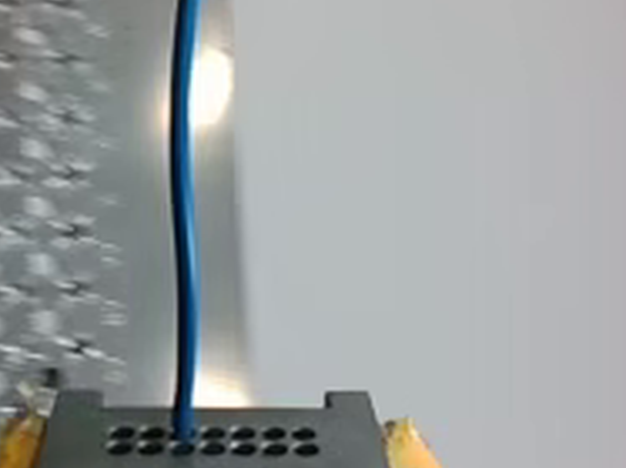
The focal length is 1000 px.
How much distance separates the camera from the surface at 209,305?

Its depth is about 35.5 cm.

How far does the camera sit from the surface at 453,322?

About 40.0 cm from the camera.

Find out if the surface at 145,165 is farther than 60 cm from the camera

no

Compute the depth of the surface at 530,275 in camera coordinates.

Its depth is about 41.1 cm.

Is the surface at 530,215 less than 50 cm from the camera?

yes

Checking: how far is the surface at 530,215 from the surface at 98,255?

Roughly 17.5 cm in a straight line.

